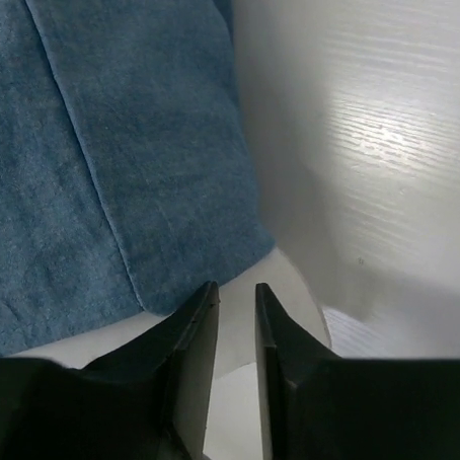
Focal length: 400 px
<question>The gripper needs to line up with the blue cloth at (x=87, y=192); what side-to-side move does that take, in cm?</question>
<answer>Just about 5.9 cm left.</answer>
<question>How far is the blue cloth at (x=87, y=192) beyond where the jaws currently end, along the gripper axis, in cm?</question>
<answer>About 3.2 cm, forward only.</answer>
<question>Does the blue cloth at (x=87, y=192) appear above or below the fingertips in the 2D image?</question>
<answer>The blue cloth at (x=87, y=192) appears above the fingertips in the 2D image.</answer>
